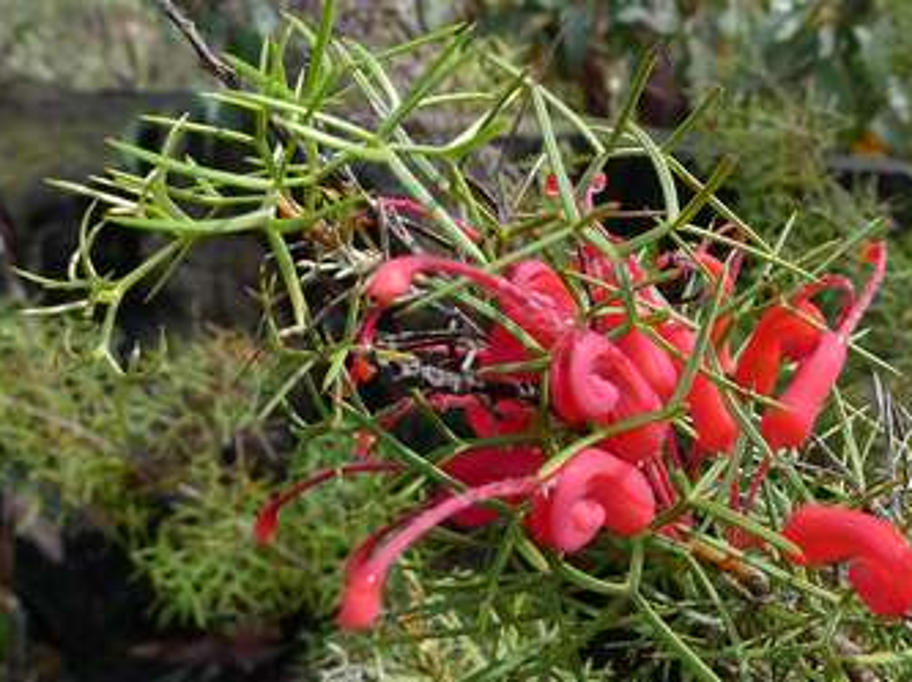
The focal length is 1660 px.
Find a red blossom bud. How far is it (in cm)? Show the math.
Location: (820, 368)
Edges: (773, 447), (885, 250)
Size in pixels = √((885 - 773)² + (447 - 250)²) = 227 px
True size ≈ 2.8 cm
Depth = focal length · true size / size in pixels = 1660 · 2.8 / 227 = 20.5 cm
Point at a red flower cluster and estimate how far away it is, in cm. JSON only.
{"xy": [642, 423], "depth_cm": 18.9}
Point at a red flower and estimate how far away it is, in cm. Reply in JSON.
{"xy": [907, 579], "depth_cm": 19.3}
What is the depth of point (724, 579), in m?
0.217
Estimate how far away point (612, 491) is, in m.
0.192
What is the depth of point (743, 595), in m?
0.217
